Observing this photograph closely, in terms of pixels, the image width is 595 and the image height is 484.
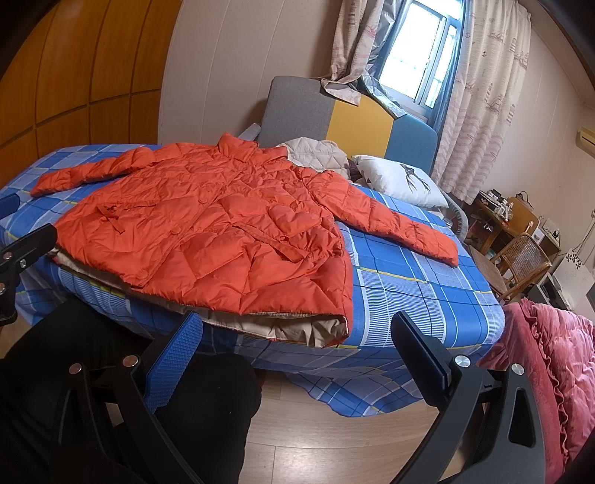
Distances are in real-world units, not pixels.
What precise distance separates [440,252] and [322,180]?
0.36 metres

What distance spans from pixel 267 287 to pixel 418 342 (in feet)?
0.64

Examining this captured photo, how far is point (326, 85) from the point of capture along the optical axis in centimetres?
108.3

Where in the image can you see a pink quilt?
(550, 357)

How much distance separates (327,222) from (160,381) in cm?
37.9

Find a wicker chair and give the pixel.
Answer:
[521, 261]

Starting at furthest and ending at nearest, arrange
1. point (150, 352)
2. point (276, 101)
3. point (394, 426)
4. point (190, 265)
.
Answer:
1. point (276, 101)
2. point (394, 426)
3. point (190, 265)
4. point (150, 352)

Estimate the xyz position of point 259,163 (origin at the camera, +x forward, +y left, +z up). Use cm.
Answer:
(61.0, 10.7, 24.1)

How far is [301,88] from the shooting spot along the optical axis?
3.578ft

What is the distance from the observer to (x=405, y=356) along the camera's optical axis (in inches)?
3.55

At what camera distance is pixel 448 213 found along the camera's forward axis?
46.79 inches

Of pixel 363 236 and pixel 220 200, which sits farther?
pixel 363 236

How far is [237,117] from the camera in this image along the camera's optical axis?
4.743 feet

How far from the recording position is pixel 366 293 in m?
0.38

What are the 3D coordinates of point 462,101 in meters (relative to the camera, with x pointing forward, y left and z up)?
(1.033, -1.153, 1.027)

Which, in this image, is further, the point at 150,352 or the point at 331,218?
the point at 331,218

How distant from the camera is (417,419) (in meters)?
0.73

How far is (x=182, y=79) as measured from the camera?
3.989 ft

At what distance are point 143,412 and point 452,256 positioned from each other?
0.67 meters
